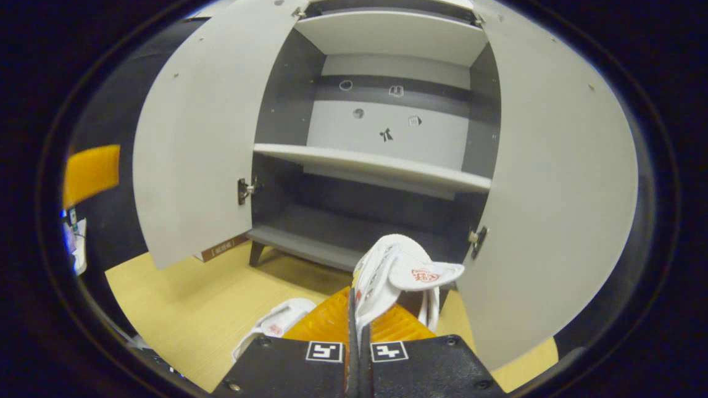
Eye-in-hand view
Is the spot at column 345, row 152 in excess of 7.4 inches from the lens? Write 1 for yes and 0 for no. 1
Is the spot at column 203, row 293 in excess of 20 inches from the lens? Write 1 for yes and 0 for no. 0
Is the spot at column 270, row 162 in excess of 8 inches from the lens? Write 1 for yes and 0 for no. 1
Is the spot at column 270, row 301 in excess of 6 inches from the lens? Write 1 for yes and 0 for no. 1
Is the spot at column 242, row 176 in excess of 20 inches from the lens? Write 1 for yes and 0 for no. 0
Is the spot at column 374, row 328 in excess of 5 inches from the lens? Write 1 for yes and 0 for no. 0
